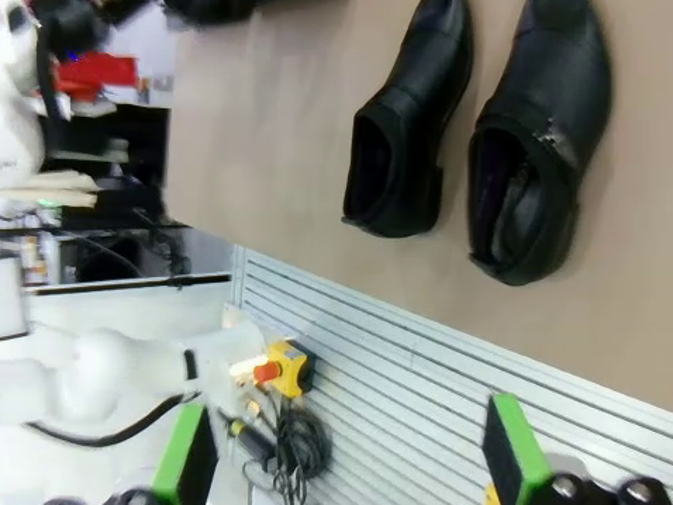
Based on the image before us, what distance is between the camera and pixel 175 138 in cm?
99.5

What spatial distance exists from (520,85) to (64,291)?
1102 mm

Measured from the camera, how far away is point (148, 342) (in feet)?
2.919

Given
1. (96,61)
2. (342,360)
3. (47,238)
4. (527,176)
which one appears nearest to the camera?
(527,176)

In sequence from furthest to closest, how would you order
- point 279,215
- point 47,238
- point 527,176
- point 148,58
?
point 148,58 > point 47,238 > point 279,215 > point 527,176

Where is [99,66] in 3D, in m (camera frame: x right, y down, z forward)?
(-0.972, -0.766, 1.849)

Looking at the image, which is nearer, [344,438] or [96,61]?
[344,438]

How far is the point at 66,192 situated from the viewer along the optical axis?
72.41 inches

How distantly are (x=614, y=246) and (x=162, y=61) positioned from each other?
3558 millimetres

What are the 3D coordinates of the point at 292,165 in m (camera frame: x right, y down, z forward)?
(-0.062, -0.122, 0.705)

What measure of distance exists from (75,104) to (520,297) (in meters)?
1.954

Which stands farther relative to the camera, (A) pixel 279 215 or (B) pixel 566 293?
(A) pixel 279 215

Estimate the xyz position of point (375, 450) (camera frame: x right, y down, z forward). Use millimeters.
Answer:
(65, 334, 815)

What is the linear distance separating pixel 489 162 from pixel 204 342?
0.717 metres

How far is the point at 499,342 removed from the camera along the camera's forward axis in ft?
1.566

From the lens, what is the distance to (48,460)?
1.012m

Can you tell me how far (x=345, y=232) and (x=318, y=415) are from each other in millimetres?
442

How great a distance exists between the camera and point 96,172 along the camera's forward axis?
1987mm

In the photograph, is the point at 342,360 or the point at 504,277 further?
the point at 342,360

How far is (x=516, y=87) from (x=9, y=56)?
48.9cm

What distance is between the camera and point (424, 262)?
1.781ft

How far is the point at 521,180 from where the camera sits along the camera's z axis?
0.412m

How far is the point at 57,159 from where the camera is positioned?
1833mm
